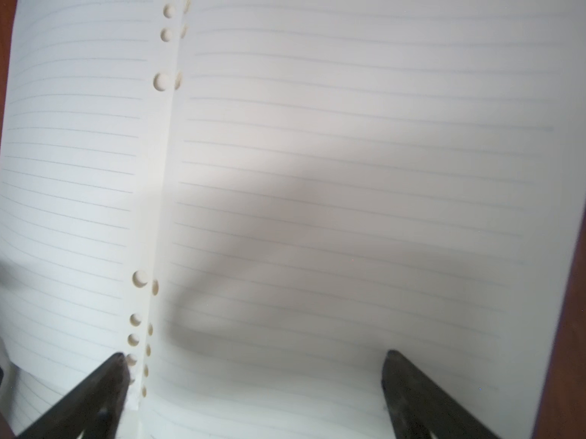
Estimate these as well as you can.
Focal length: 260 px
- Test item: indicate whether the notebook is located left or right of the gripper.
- right
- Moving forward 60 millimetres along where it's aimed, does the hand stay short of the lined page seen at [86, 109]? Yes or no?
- yes
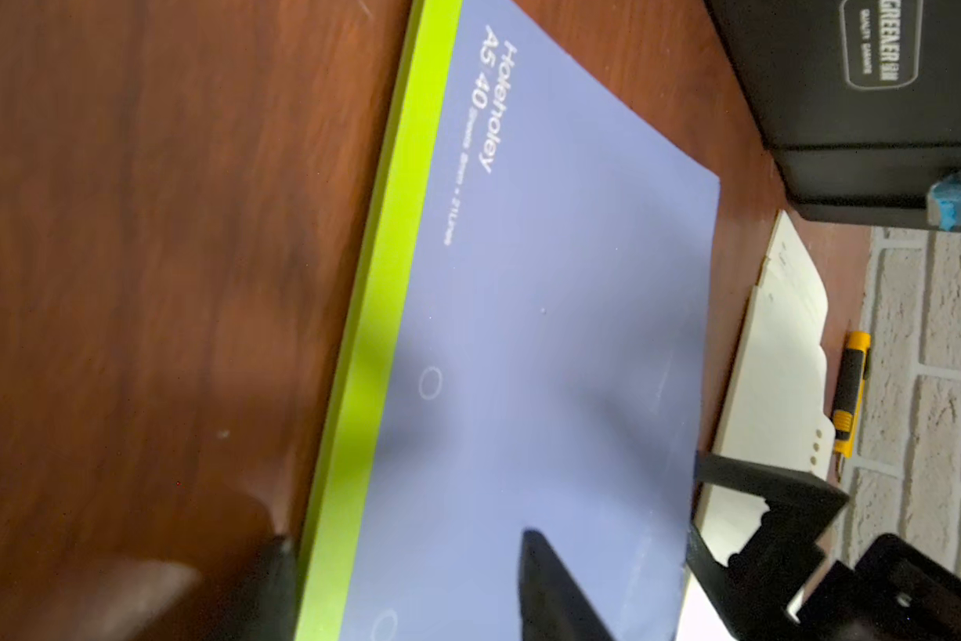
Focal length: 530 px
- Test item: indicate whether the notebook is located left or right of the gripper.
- right
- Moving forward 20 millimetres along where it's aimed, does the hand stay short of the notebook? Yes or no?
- yes
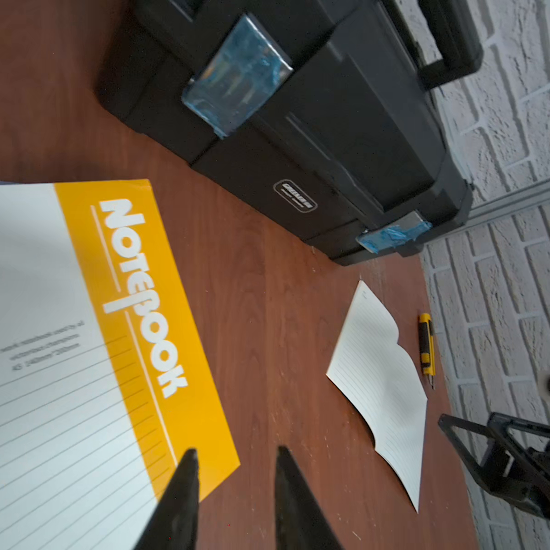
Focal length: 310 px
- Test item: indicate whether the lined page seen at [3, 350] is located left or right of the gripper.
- left
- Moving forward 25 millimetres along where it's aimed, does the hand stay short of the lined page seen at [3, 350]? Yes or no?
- yes
